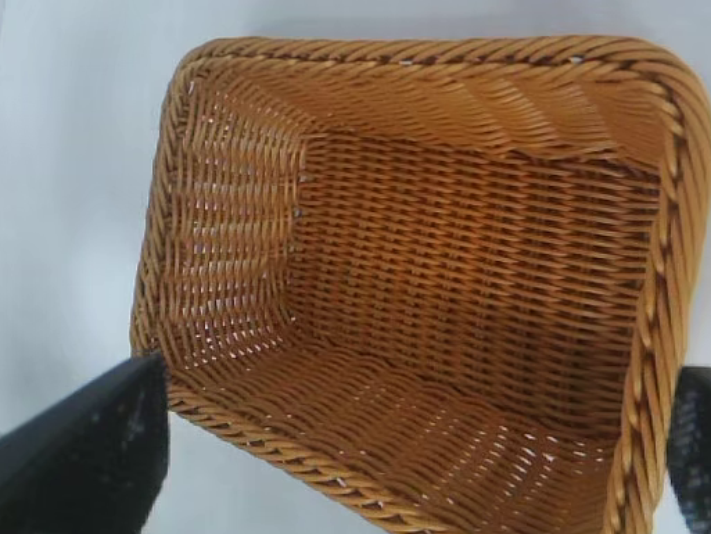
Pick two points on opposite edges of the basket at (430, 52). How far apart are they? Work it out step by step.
Physical span ≈ 18.4 cm
Edges: (380, 526), (454, 40)
Span in the image = √((454 − 380)² + (526 − 40)²) = 492 px
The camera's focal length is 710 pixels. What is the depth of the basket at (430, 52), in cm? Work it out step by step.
Depth = focal length × physical span / span in the image = 710 × 18.4 / 492 = 26.6 cm
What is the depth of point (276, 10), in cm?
42.9
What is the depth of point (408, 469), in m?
0.295
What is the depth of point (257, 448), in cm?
31.9
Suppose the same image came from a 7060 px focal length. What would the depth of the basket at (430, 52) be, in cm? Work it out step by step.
Depth = focal length × physical span / span in the image = 7060 × 18.4 / 492 = 264.0 cm
